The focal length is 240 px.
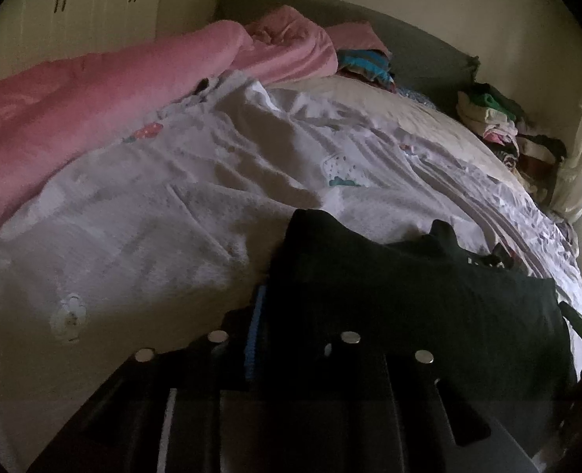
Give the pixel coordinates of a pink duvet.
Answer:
[87, 113]

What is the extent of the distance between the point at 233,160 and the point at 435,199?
0.870 ft

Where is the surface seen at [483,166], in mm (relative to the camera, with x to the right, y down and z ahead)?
(700, -248, 640)

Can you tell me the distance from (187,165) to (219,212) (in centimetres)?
10.7

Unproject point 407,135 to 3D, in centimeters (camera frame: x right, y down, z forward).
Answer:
(26.3, -22.5, 46.4)

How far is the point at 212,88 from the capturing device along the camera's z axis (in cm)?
38.0

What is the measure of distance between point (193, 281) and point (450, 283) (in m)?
0.178

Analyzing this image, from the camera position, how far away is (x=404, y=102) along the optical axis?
3.326 ft

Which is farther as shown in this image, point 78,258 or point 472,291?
point 472,291

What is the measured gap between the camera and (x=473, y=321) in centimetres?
12.8

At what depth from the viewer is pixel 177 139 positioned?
27.7 cm

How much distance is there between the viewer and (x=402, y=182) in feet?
0.948

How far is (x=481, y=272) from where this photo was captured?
179 millimetres

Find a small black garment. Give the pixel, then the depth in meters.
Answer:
[421,293], 0.136 meters

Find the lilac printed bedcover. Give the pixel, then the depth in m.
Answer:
[166, 219], 0.164 m

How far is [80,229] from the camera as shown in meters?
0.141

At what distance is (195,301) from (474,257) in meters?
0.263

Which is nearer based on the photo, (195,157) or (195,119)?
(195,157)

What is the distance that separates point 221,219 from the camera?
0.167 m

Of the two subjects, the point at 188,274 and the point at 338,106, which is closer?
the point at 188,274
